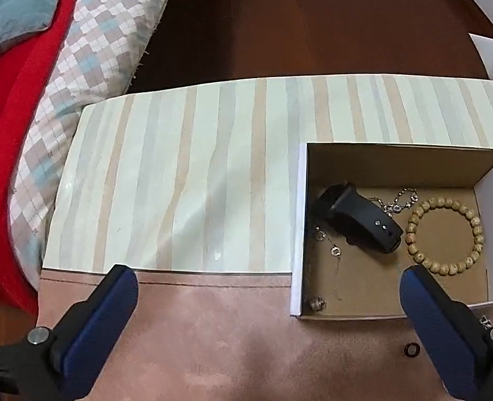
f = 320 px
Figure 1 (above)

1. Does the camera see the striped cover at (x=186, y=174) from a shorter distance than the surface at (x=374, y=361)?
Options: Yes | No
No
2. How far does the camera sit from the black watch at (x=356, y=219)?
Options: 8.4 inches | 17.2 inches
8.4 inches
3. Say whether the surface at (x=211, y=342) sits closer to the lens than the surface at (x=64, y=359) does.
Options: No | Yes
No
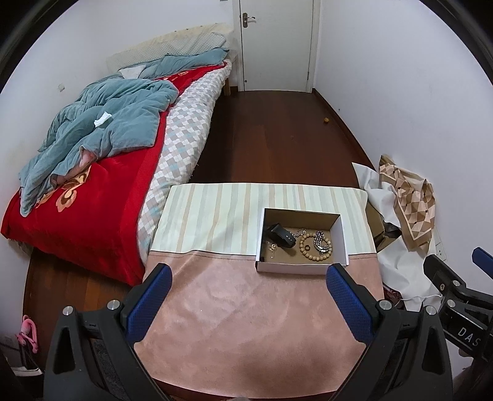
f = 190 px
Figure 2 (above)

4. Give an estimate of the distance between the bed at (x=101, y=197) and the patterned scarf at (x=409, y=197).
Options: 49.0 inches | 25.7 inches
49.0 inches
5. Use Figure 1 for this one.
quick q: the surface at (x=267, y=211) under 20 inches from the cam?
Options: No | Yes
Yes
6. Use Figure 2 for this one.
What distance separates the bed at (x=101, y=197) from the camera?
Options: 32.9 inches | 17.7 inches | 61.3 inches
17.7 inches
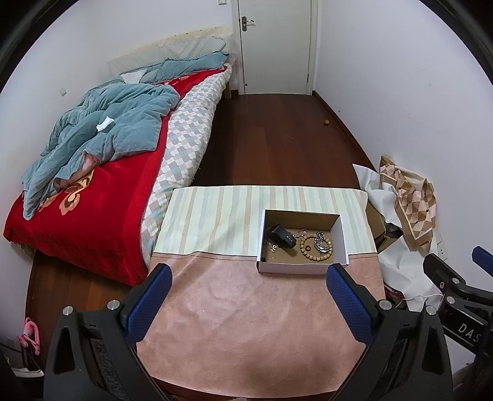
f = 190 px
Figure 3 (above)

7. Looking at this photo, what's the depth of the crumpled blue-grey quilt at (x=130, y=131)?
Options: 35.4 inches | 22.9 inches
22.9 inches
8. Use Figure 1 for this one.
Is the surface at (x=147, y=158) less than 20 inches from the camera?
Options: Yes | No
Yes
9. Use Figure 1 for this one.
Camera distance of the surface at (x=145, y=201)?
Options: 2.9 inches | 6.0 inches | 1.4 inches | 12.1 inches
12.1 inches
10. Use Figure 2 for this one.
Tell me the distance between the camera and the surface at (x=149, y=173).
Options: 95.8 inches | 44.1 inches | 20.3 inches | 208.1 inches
20.3 inches
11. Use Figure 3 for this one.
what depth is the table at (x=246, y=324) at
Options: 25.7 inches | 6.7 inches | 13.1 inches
13.1 inches
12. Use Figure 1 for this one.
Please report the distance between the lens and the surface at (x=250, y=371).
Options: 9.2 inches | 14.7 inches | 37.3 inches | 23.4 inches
9.2 inches
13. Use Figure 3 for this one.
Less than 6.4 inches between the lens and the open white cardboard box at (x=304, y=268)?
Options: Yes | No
No
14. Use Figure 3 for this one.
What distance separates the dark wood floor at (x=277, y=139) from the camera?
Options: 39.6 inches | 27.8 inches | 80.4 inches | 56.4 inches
56.4 inches
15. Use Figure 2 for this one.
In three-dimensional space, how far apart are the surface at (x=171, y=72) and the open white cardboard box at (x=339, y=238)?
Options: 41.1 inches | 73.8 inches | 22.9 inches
73.8 inches
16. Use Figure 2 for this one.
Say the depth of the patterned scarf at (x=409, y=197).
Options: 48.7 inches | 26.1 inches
26.1 inches
